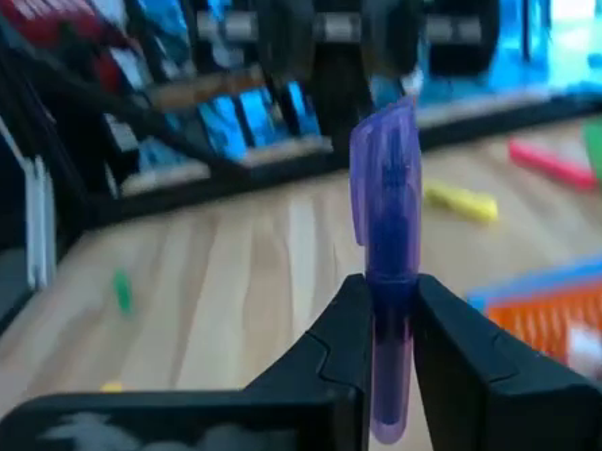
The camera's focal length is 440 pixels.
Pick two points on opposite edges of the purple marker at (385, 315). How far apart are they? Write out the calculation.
True size: about 8.1 cm
Edges: (385, 108), (385, 443)
Size in pixels = 443 - 108 = 335 px
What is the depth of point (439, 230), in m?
0.429
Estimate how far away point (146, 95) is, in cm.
150.8
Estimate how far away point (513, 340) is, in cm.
7.2
